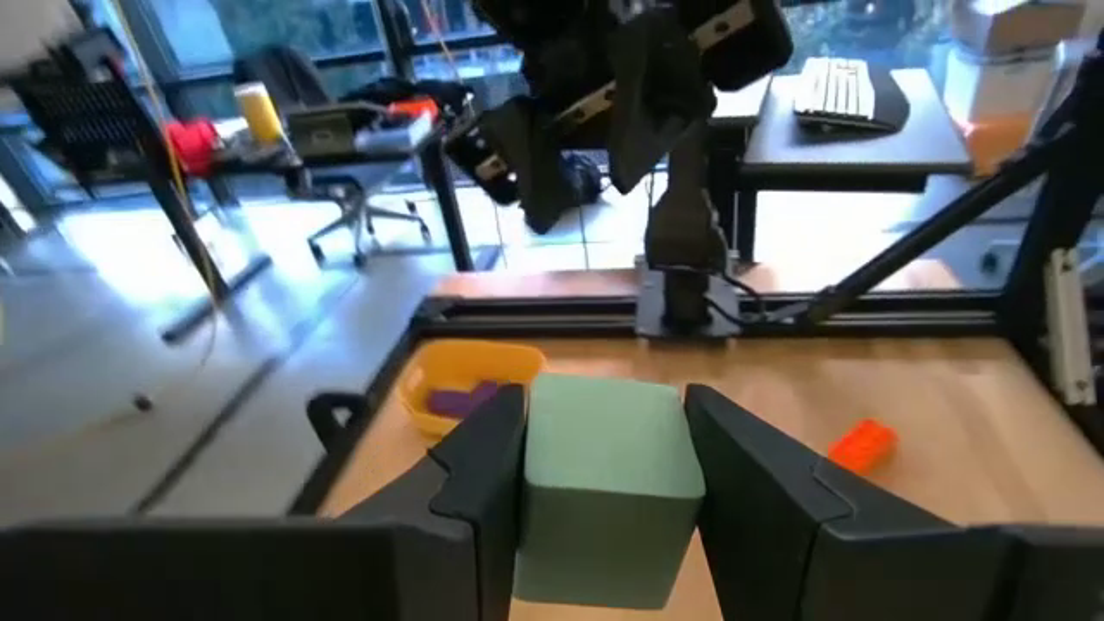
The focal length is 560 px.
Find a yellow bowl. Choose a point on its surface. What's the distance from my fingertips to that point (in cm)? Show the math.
Where the fingertips would meet: at (609, 413), depth ≈ 11.0 cm
Yellow bowl: at (452, 361), depth ≈ 66.7 cm
Ahead = object depth − fingertip depth = 66.7 − 11.0 = 55.7 cm
Right of the fingertips ≈ -13.5 cm
Down from the fingertips ≈ 3.5 cm
Distance = √(ahead² + right² + down²) = √(55.7² + (-13.5)² + 3.5²) = 57.4 cm
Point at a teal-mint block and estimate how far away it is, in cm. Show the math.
Position in the image: (602, 478)
Edges: (525, 486), (700, 501)
Span in the image = √((700 − 525)² + (501 − 486)²) = 176 px
True span ≈ 2.8 cm
Depth = focal length × true span / span in the image = 560 × 2.8 / 176 = 8.9 cm
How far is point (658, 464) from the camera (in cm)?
9.0
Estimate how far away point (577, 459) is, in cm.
8.8
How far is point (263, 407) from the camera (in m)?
2.207
